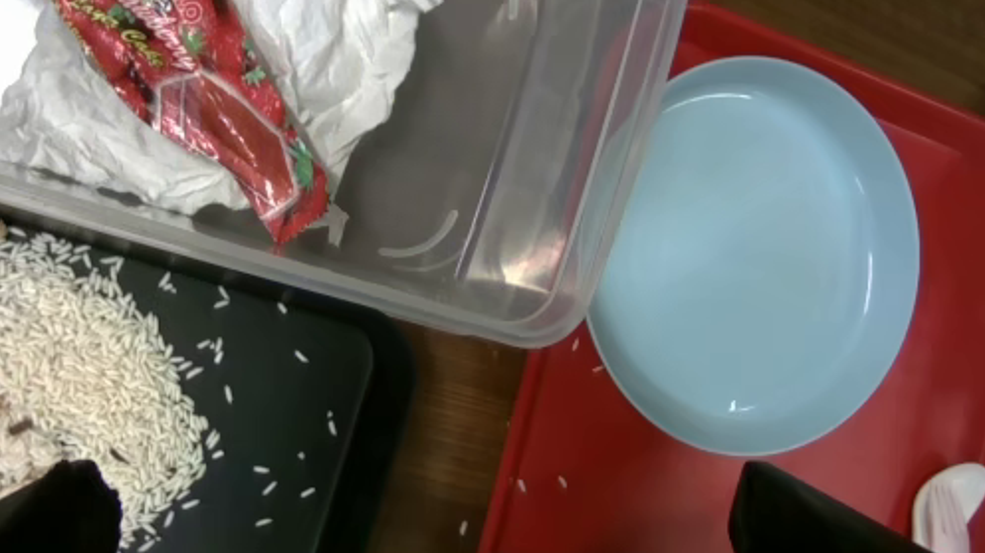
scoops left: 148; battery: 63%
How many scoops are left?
148 scoops

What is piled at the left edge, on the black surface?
Grains of rice

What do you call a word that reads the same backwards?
A palindrome

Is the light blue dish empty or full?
The light blue dish is empty.

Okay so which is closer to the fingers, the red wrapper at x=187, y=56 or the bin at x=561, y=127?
My pick is the red wrapper.

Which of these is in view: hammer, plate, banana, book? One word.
Plate

